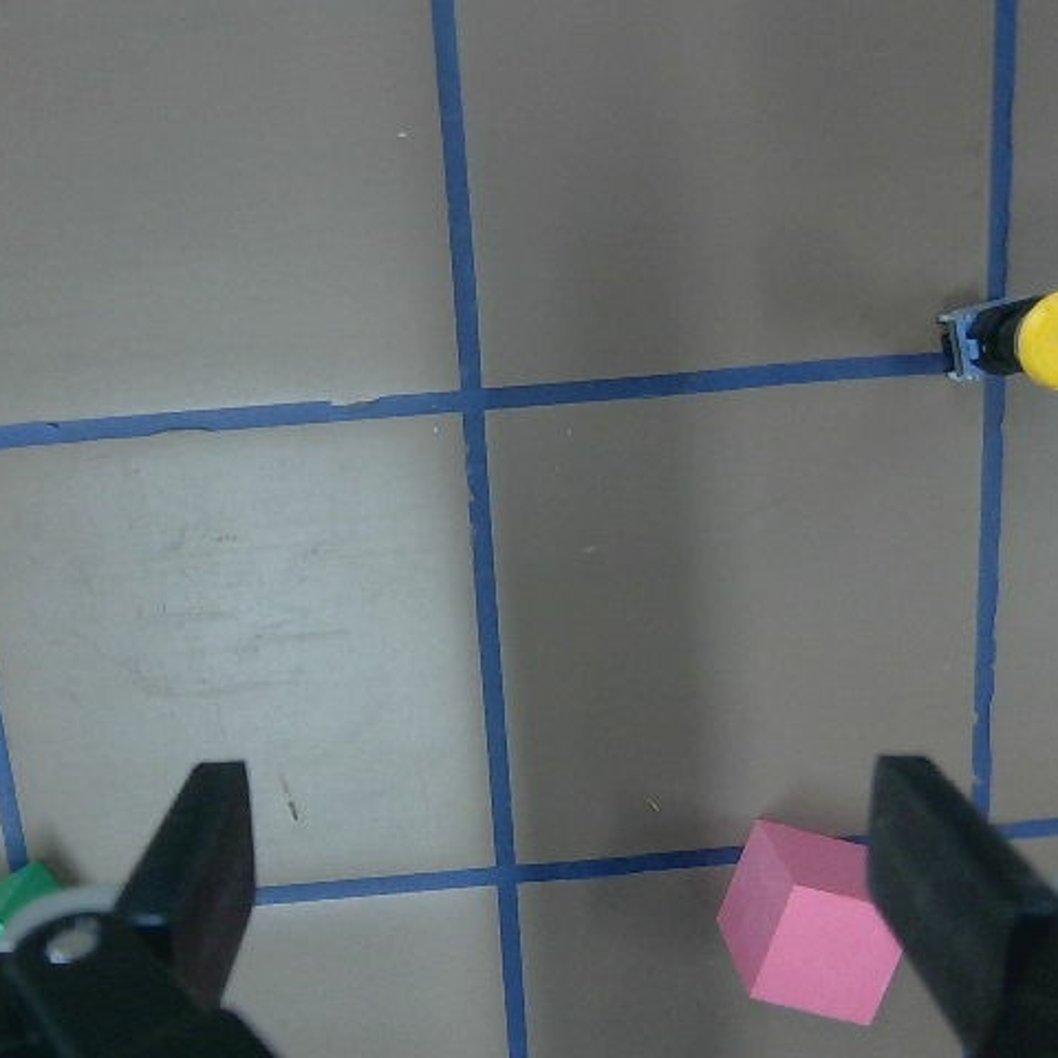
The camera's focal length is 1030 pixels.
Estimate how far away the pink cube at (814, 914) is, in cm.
48.5
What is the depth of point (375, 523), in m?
0.48
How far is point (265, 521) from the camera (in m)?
0.48
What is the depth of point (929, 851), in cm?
12.3
